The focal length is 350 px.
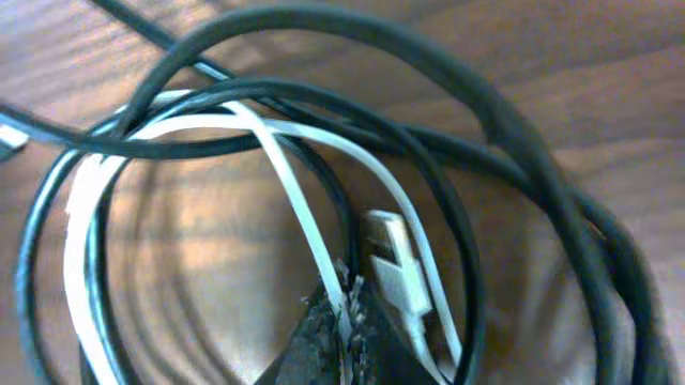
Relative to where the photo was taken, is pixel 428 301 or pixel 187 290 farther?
pixel 187 290

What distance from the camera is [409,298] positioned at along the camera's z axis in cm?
9.2

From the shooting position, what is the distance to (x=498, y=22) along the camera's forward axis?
0.098m

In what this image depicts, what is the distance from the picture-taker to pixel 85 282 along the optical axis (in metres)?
0.103

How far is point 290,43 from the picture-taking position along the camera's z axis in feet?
0.366

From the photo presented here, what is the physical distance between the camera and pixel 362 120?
0.317ft

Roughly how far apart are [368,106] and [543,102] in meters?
0.048

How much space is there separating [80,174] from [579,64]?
167 mm

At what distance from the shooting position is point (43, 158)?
0.438 feet

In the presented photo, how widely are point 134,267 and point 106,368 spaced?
0.033 meters

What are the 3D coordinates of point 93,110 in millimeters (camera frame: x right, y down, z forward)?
(-92, -30, 129)

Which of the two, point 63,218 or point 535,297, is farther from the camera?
point 63,218

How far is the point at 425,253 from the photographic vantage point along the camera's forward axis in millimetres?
97

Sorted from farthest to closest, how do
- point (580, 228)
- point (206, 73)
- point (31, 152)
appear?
1. point (31, 152)
2. point (206, 73)
3. point (580, 228)

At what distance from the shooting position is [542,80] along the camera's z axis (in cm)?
9.5

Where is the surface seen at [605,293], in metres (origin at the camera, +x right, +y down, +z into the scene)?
(0.068, 0.026, 0.087)

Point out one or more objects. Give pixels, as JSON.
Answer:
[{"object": "white cable", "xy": [183, 123]}]

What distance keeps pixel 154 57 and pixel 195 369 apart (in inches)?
4.34
